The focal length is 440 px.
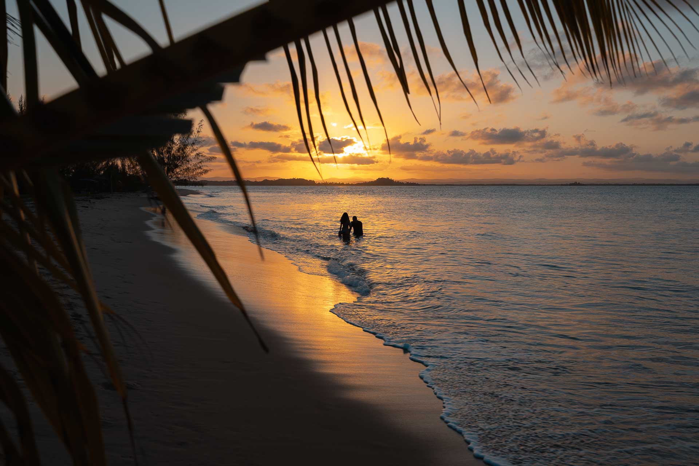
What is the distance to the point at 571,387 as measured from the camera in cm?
520

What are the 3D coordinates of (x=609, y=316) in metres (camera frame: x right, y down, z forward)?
(5.01, 1.61, 8.49)

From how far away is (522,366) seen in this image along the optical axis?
18.8ft

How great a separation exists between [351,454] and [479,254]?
13.6 m

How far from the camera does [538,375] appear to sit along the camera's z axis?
547 centimetres

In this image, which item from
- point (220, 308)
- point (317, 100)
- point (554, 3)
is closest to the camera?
point (317, 100)

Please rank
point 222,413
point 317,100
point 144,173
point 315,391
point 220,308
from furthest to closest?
1. point 220,308
2. point 315,391
3. point 222,413
4. point 317,100
5. point 144,173

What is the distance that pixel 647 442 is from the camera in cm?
413

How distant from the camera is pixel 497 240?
21.0 m

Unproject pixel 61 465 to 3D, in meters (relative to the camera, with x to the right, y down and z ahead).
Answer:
(-1.78, 1.44, 2.73)

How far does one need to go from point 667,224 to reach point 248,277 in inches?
1316

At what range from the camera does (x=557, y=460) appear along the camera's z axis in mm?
3771

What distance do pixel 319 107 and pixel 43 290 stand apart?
37 centimetres

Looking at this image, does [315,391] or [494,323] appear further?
[494,323]

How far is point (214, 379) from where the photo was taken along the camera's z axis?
4.29m

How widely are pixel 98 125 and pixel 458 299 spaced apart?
31.1 feet

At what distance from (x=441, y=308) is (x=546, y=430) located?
4.35m

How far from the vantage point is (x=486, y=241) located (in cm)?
2038

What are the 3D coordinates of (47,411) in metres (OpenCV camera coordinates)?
(-0.30, 0.18, 0.45)

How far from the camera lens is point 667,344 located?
22.9 feet

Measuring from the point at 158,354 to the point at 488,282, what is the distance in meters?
8.51

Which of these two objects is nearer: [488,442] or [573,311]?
[488,442]

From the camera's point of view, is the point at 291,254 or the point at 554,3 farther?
the point at 291,254
